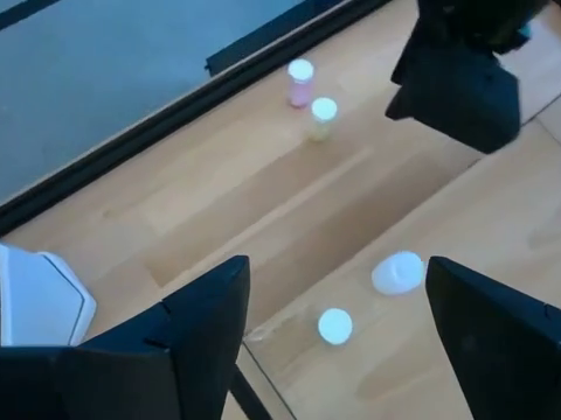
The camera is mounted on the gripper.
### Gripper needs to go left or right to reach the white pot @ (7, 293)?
left

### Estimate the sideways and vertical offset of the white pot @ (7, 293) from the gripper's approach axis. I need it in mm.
left 213 millimeters, down 84 millimeters

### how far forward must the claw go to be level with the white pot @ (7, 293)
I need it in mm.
about 125 millimeters

